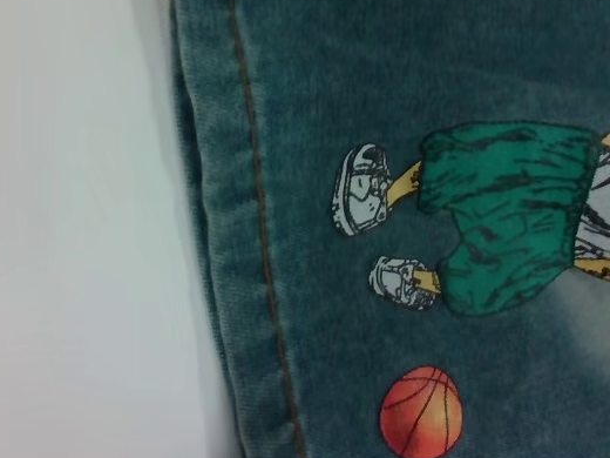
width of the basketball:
2.7 cm.
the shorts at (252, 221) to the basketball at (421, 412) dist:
7.6 cm.
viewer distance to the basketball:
20.4 cm.
